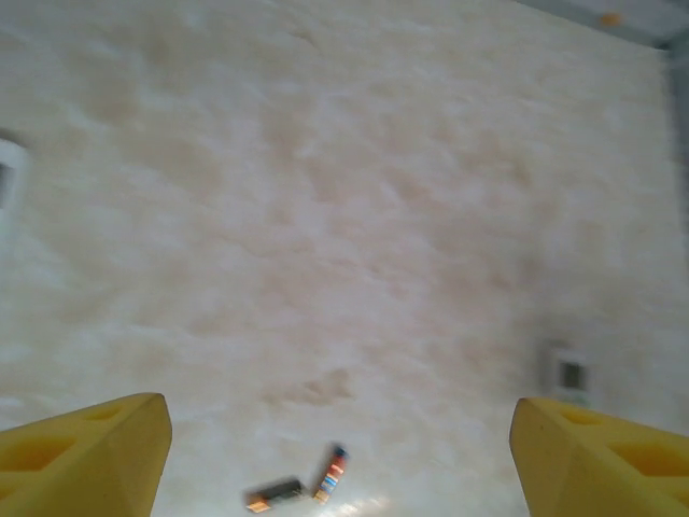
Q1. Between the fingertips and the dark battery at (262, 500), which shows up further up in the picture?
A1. the fingertips

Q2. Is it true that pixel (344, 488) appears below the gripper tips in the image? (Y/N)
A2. Y

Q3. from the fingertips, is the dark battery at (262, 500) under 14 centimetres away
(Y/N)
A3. N

